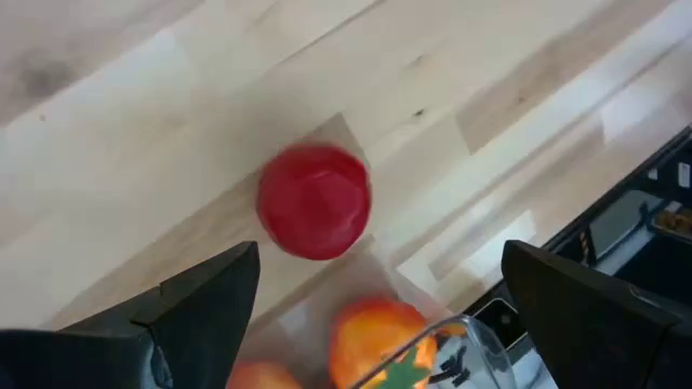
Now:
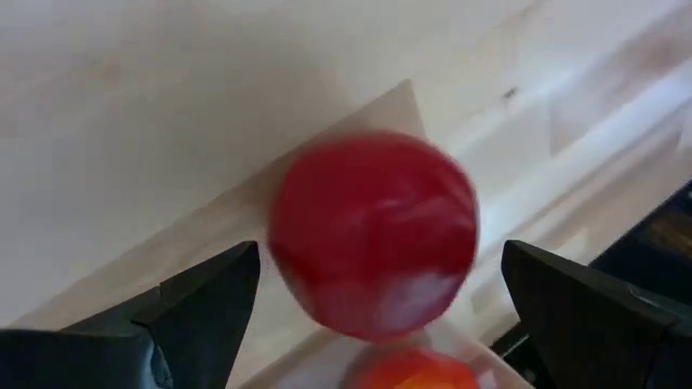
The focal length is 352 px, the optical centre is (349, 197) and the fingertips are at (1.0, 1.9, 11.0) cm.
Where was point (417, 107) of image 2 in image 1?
[349, 127]
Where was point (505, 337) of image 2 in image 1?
[474, 305]
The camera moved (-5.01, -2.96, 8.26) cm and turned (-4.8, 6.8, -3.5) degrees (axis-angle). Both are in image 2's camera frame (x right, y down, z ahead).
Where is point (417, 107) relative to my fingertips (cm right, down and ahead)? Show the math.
Same point in image 1: (349, 127)
Lens distortion: small
With the camera's turn undone = (349, 127) rotated by (4.8, -6.8, 3.5) degrees = (312, 94)
Parallax in x = 312 - 417 = -105 px
Pixels from centre = 312 - 349 = -37 px
Depth = (focal length * move right - pixels from centre * move ahead) / parallax = (352 * (-5.01) - (-37) * 8.26) / (-105) = (-1763.52 - (-305.62)) / (-105) = -1457.9 / (-105) = 13.9 cm
Right of the camera = (x - centre x) * depth / focal length = (417 - 349) * 13.9 / 352 = 2.7 cm
Down from the camera = (y - centre y) * depth / focal length = (107 - 197) * 13.9 / 352 = -3.6 cm
From the fingertips = (right, down, depth) - fingertips = (2.7, -3.6, 13.9) - (1.0, 1.9, 11.0) = (1.7, -5.5, 2.9) cm
Between the fingers? no
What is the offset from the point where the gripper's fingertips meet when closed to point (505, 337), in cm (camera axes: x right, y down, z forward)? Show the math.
Same point in image 1: (474, 305)
Lens distortion: small
With the camera's turn undone = (474, 305) rotated by (4.8, -6.8, 3.5) degrees = (421, 276)
Parallax in x = 421 - 505 = -84 px
Pixels from centre = 421 - 349 = 72 px
Depth = (focal length * move right - pixels from centre * move ahead) / parallax = (352 * (-5.01) - 72 * 8.26) / (-84) = (-1763.52 - 594.72) / (-84) = -2358.24 / (-84) = 28.1 cm
Right of the camera ~ 12.6 cm
Down from the camera ~ 11.3 cm
From the fingertips = (right, down, depth) - fingertips = (12.6, 11.3, 28.1) - (1.0, 1.9, 11.0) = (11.6, 9.4, 17.1) cm
Between the fingers? no
